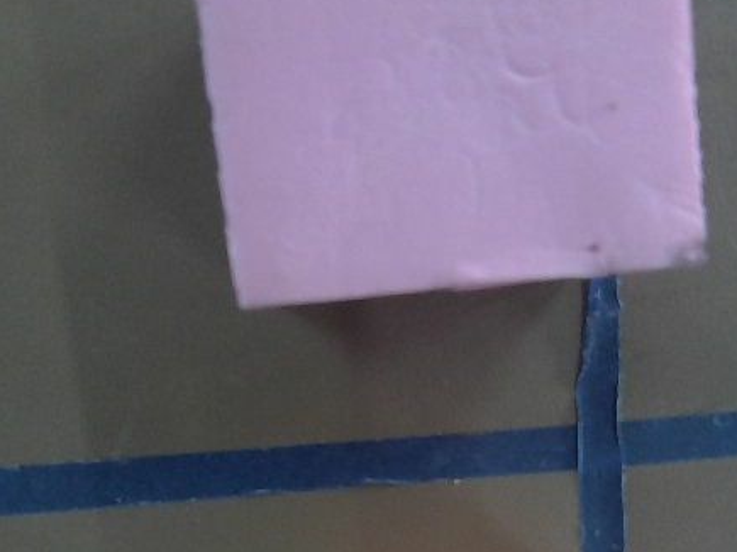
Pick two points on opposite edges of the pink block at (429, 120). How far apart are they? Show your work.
Real span ≈ 6.1 cm
Edges: (216, 134), (693, 104)
Span in the image = √((693 - 216)² + (134 - 104)²) = 478 px
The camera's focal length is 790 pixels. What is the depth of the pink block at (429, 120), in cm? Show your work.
Depth = focal length · real span / span in the image = 790 · 6.1 / 478 = 10.1 cm
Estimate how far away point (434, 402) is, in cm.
16.3
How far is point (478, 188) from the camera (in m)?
0.10
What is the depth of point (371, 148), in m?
0.10
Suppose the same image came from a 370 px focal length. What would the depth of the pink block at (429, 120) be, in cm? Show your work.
Depth = focal length · real span / span in the image = 370 · 6.1 / 478 = 4.7 cm
